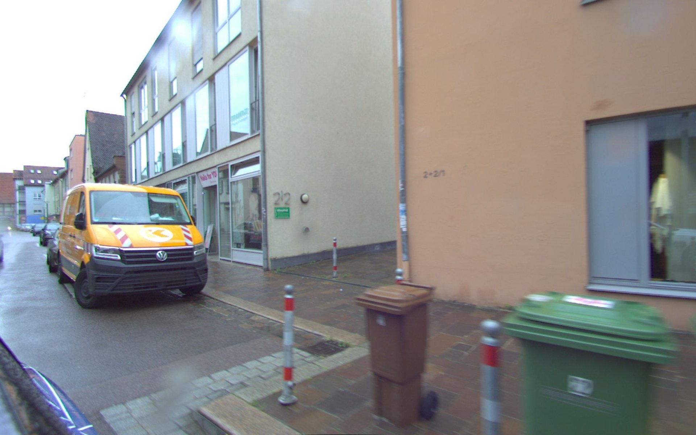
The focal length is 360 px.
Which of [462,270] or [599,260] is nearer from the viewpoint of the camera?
[599,260]

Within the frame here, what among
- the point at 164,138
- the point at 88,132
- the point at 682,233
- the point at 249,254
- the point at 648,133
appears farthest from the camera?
the point at 88,132

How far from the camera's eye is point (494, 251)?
564 cm

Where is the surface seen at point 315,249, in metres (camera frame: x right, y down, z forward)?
(-0.79, 0.94, 10.56)

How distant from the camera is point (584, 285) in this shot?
194 inches

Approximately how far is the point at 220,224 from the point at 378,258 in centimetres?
552

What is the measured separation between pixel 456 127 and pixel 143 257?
5.64 m

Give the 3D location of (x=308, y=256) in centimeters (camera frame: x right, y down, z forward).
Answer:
(-98, 113, 1040)

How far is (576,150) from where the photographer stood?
4975 millimetres

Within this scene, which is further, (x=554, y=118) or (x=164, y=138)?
(x=164, y=138)

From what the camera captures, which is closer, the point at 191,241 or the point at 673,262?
the point at 673,262

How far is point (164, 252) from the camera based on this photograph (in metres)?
6.37

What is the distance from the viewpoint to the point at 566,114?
16.5 feet

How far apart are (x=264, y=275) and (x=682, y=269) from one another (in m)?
8.25

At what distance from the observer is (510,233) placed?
5517 mm

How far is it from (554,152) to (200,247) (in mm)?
6313

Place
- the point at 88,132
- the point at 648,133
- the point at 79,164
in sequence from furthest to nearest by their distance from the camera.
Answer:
the point at 79,164
the point at 88,132
the point at 648,133

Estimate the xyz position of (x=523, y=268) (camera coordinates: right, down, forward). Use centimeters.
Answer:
(270, 75, 539)

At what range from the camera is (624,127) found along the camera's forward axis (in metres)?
4.75

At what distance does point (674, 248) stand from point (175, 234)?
26.0ft

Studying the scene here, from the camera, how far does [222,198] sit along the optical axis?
40.9 ft

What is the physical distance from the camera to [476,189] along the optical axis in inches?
229

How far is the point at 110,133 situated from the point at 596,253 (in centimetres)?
4328
